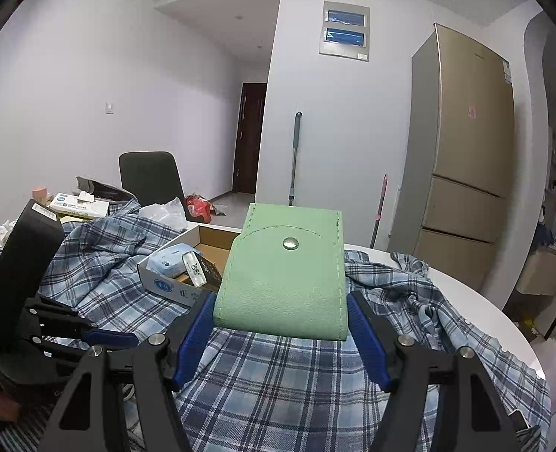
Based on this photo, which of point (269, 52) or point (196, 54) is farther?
point (269, 52)

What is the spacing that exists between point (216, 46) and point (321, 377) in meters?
3.807

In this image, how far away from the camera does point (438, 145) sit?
801mm

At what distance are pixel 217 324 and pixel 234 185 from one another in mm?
4462

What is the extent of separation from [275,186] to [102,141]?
1.486 m

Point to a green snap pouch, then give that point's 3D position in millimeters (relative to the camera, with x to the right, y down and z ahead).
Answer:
(287, 279), at (5, 30, 125)

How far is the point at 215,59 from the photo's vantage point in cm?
266.7

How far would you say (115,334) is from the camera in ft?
0.494

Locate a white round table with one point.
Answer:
(504, 321)

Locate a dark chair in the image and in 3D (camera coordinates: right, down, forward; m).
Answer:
(149, 175), at (-0.613, -0.247, 0.957)

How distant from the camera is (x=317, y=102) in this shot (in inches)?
51.57

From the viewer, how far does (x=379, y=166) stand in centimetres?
134.0

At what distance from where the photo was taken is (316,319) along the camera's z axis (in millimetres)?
108

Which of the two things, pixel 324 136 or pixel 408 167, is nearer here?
pixel 408 167

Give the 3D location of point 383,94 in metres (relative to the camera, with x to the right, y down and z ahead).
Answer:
(0.675, -0.848, 1.193)

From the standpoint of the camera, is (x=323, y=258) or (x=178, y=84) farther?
(x=178, y=84)

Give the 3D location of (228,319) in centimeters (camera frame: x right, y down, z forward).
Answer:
(-2.5, 4.8, 10.9)

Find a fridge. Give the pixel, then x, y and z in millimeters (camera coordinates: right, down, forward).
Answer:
(467, 178), at (886, -231, 791)

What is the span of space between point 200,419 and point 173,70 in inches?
111.98

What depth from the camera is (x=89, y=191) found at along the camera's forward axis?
521 millimetres

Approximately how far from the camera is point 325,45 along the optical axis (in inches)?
45.83

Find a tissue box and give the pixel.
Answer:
[81, 206]
